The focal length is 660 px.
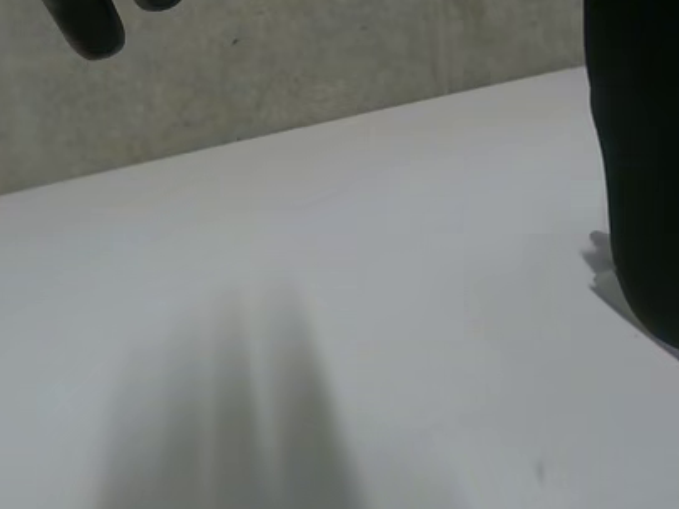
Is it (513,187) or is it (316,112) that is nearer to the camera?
(513,187)

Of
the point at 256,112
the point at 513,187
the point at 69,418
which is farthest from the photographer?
the point at 256,112

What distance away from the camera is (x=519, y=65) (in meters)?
0.703

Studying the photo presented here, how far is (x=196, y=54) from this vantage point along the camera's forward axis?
63.9 centimetres

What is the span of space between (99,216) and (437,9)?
392mm

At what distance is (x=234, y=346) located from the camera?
14.93 inches

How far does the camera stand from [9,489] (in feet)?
0.990

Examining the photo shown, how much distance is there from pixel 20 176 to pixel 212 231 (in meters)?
0.268

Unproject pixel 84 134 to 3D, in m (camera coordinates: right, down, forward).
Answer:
(-0.254, -0.120, 0.652)

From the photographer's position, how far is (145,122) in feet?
2.159

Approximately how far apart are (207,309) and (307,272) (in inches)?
2.75

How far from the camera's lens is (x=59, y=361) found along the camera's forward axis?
15.25 inches

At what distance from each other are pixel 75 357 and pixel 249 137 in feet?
1.148

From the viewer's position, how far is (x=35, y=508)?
0.951ft

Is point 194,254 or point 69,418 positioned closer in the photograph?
point 69,418

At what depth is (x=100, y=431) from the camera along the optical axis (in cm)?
32.6

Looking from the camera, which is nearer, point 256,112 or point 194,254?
point 194,254

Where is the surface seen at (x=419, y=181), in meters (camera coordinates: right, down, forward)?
(0.066, -0.060, 0.531)

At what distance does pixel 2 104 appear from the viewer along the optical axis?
0.626m

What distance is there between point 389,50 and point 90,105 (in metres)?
0.306

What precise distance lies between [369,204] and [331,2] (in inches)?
9.80

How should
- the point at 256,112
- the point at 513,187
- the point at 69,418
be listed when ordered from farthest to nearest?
the point at 256,112 > the point at 513,187 > the point at 69,418

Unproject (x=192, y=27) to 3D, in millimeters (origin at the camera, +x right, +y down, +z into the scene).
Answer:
(-143, -221, 627)
